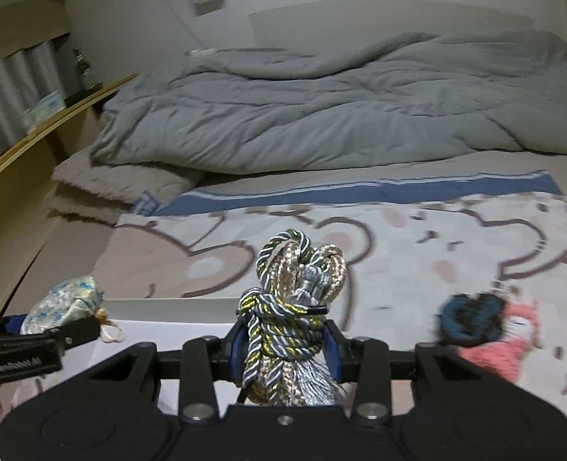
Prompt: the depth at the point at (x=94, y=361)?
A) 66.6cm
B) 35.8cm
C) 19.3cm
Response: B

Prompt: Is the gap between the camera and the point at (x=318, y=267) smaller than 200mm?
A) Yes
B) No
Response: A

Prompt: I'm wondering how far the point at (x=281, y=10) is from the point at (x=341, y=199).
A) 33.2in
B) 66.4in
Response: A

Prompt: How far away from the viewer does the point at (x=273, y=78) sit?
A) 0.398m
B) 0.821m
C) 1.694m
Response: B

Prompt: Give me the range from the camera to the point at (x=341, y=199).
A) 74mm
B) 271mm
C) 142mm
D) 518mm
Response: D

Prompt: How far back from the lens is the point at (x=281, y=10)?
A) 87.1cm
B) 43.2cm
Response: A

